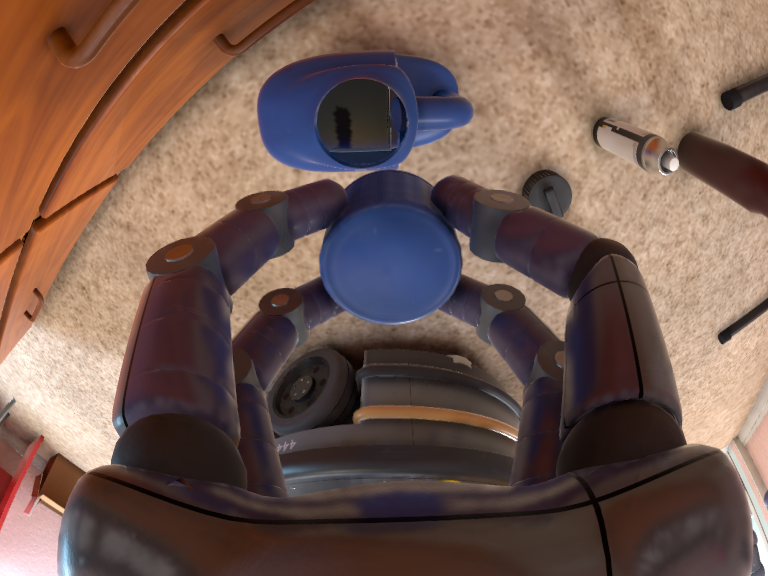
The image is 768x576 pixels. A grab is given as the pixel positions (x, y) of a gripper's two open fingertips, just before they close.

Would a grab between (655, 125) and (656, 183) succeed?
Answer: Yes

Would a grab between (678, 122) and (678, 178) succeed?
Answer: No

